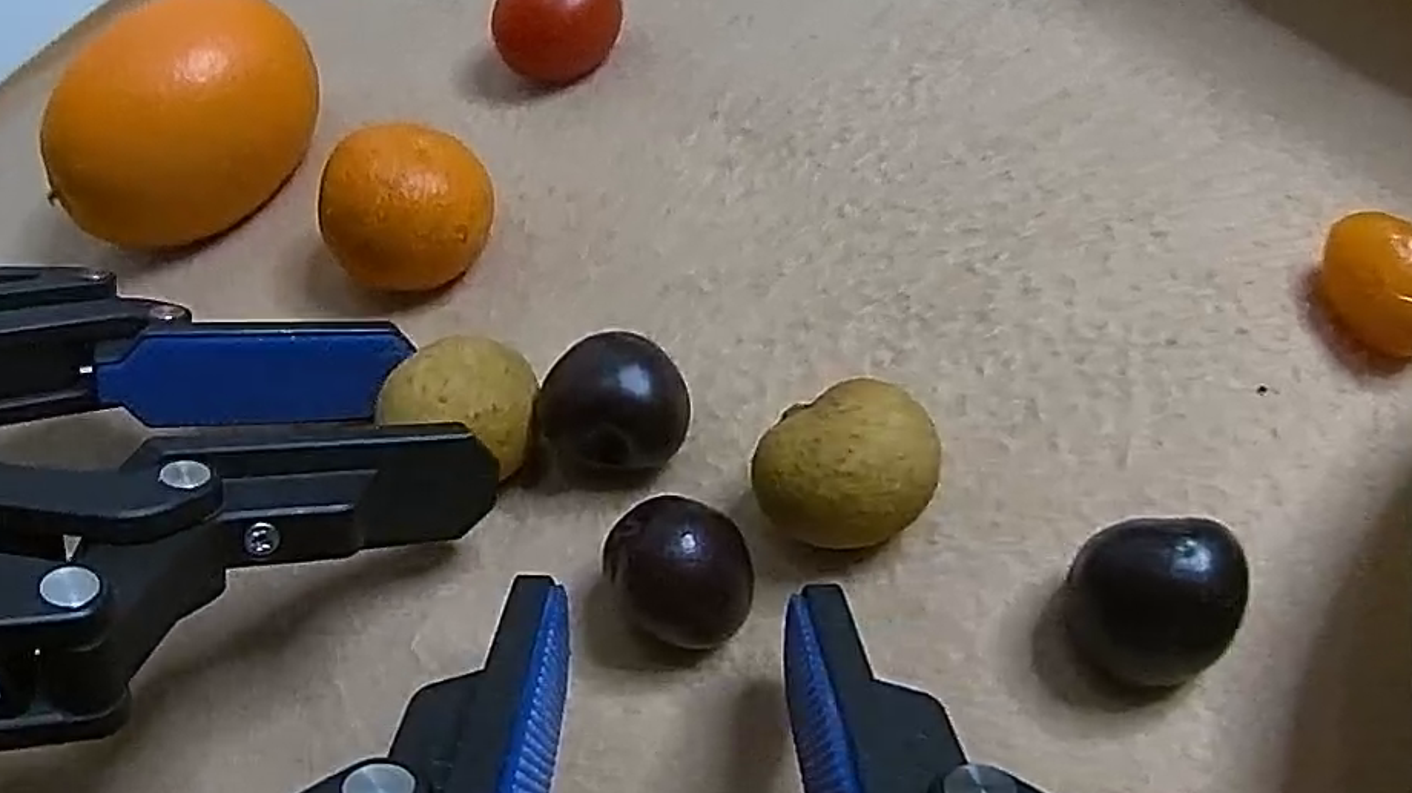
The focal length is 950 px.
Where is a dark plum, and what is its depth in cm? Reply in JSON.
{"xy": [679, 572], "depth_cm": 12.5}
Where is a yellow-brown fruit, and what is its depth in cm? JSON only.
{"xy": [464, 401], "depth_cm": 14.7}
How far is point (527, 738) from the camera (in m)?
0.088
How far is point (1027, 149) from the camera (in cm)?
18.1
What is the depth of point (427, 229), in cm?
17.9
